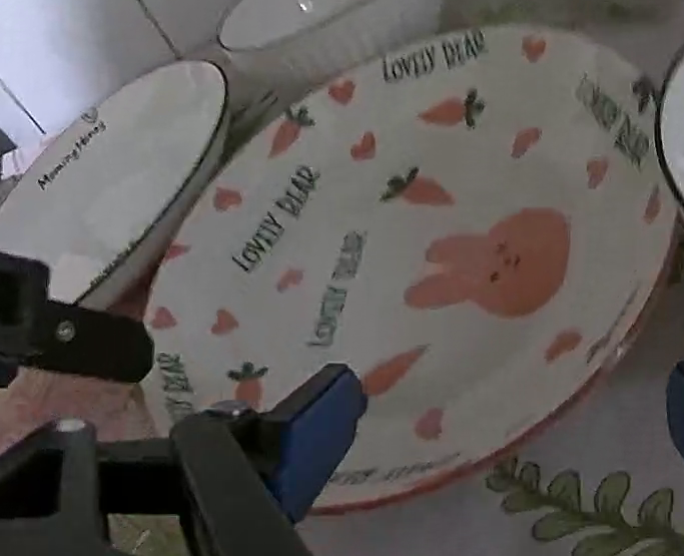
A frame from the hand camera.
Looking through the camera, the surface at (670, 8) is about 26.6 centimetres away.
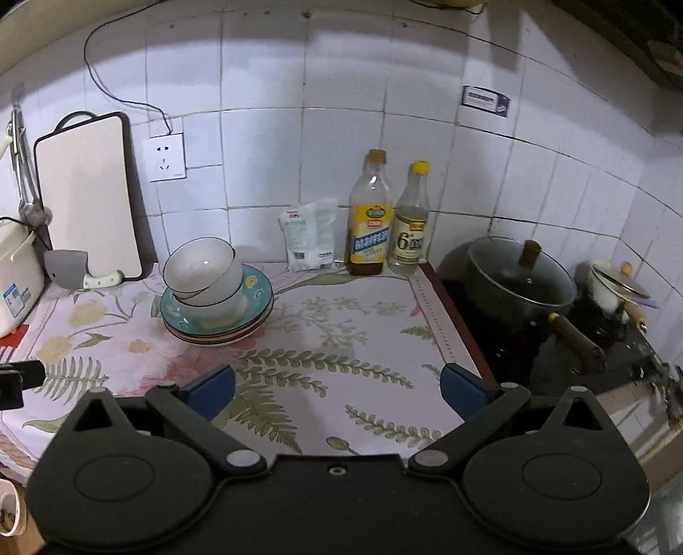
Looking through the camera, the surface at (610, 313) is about 58.7 centimetres away.
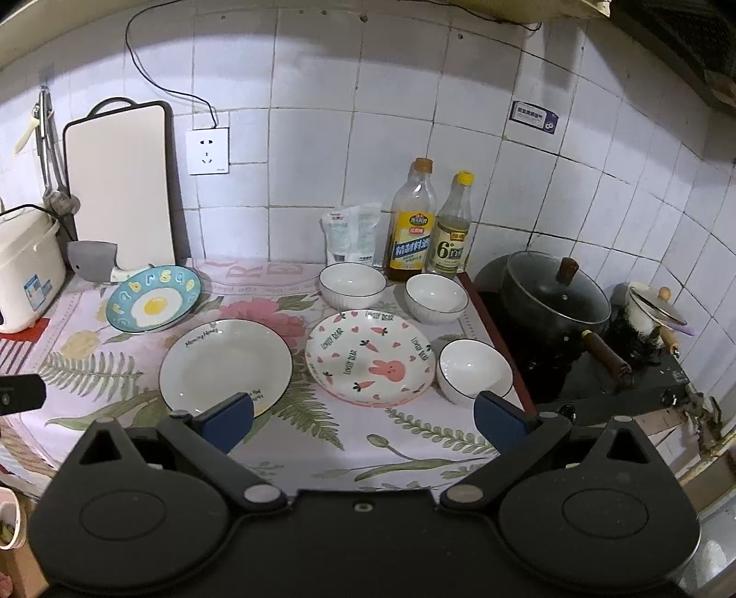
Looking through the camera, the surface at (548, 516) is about 4.6 centimetres away.
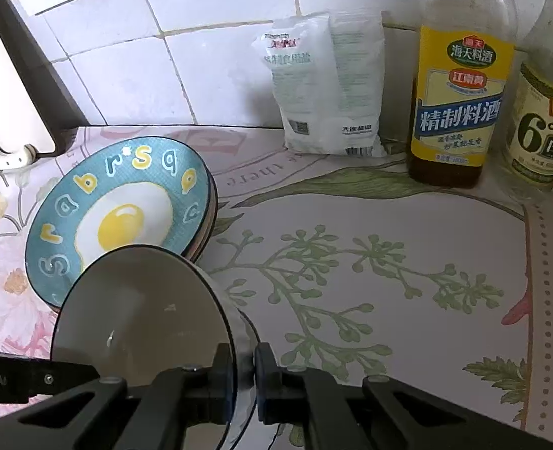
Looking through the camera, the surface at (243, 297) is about 29.5 centimetres away.
